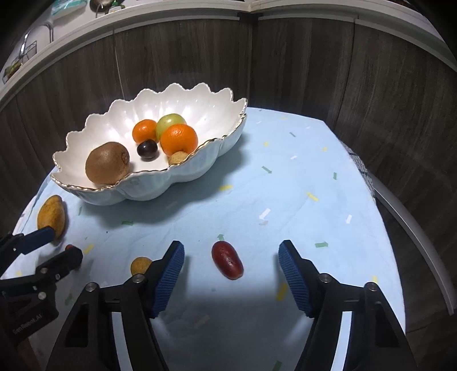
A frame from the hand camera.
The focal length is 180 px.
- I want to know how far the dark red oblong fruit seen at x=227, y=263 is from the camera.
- 12.3 centimeters
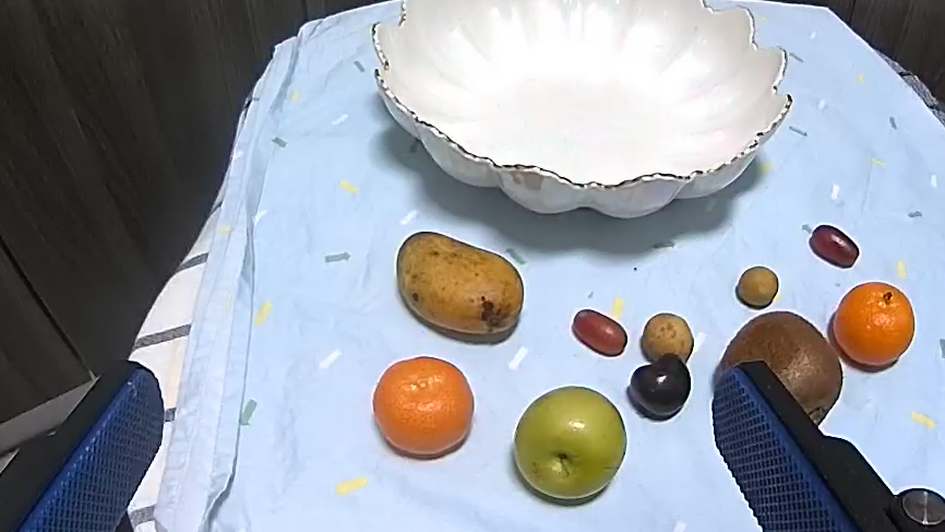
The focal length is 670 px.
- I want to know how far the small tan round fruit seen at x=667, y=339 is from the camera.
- 30.6 centimeters
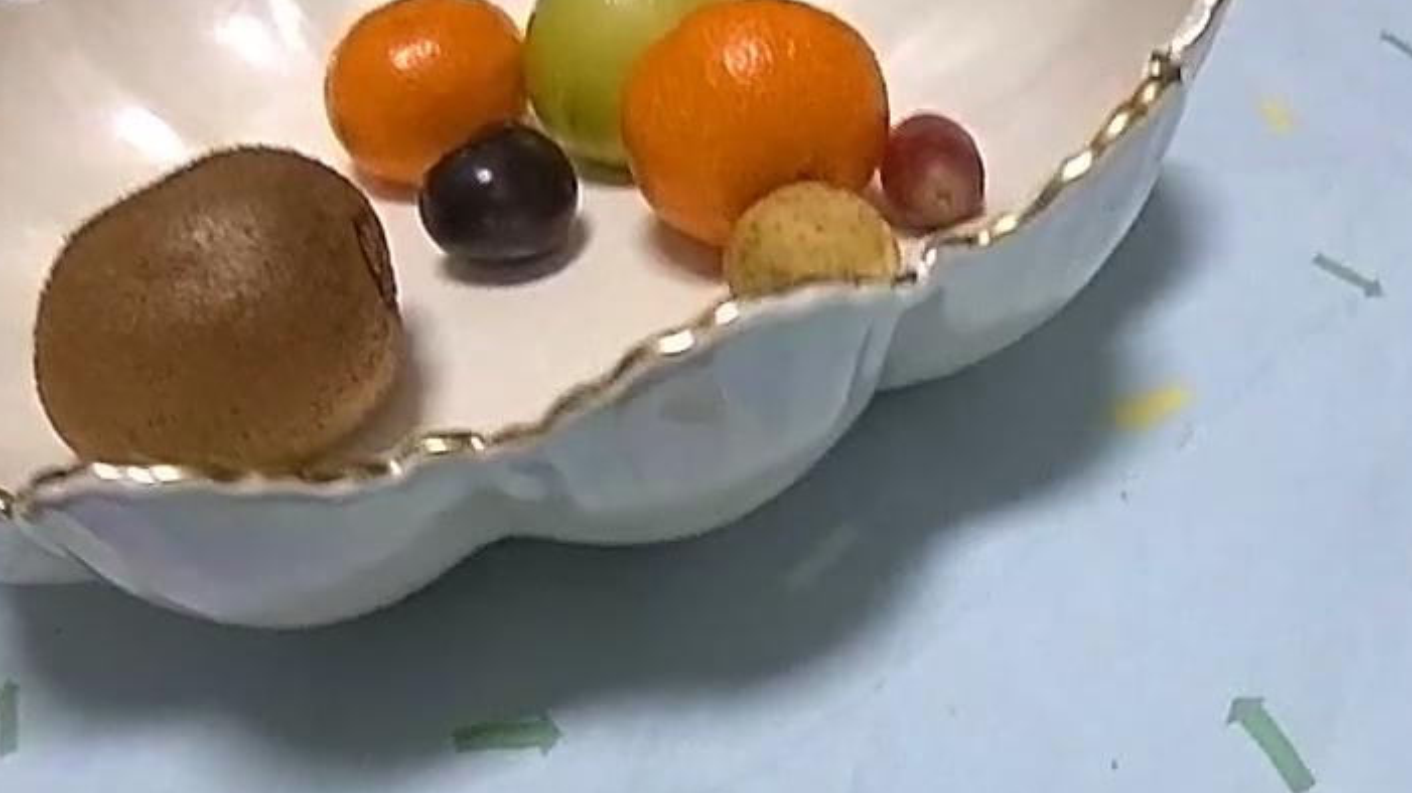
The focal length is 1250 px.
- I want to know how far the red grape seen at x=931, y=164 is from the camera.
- 20.3 centimeters
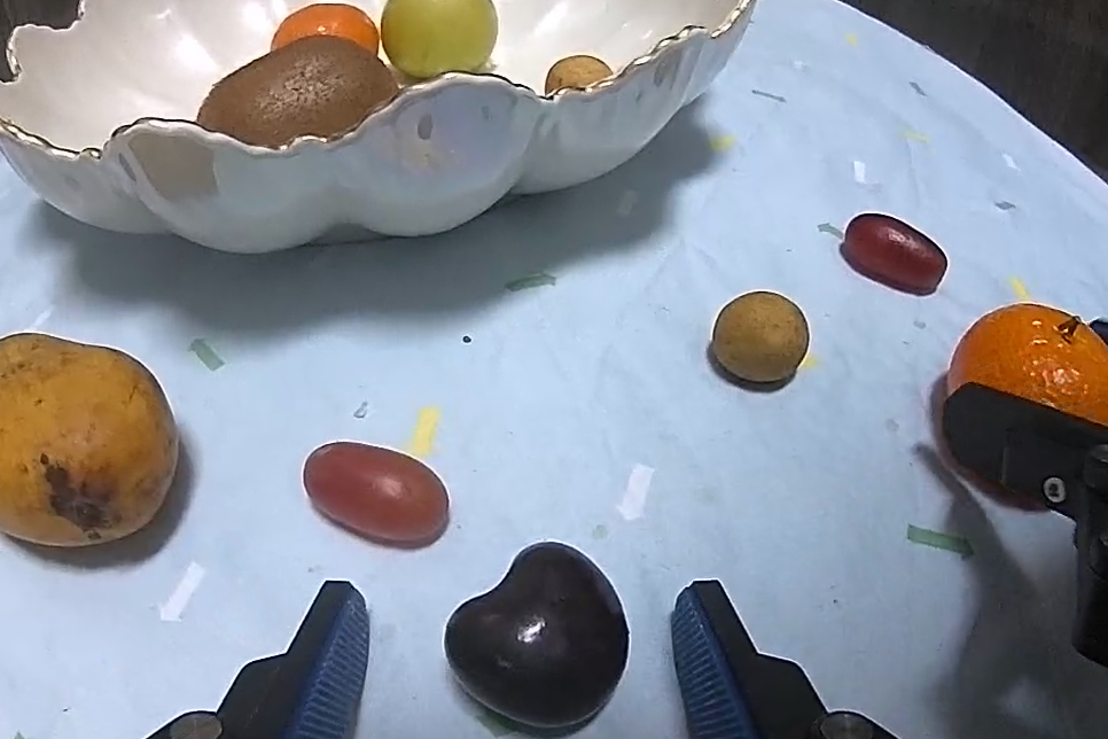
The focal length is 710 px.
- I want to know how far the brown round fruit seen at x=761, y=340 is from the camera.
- 15.3 centimeters
